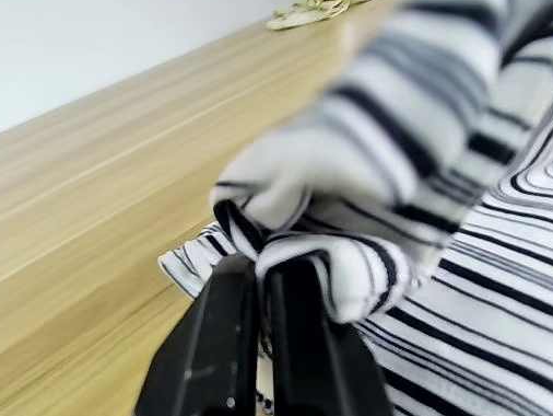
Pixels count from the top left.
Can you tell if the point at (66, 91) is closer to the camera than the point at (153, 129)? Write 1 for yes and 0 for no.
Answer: 0
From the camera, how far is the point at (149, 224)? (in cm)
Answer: ~23.2 cm.
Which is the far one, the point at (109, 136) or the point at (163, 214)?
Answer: The point at (109, 136).
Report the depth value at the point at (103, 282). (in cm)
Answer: ~19.2 cm.
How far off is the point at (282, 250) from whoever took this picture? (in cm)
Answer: ~7.2 cm.
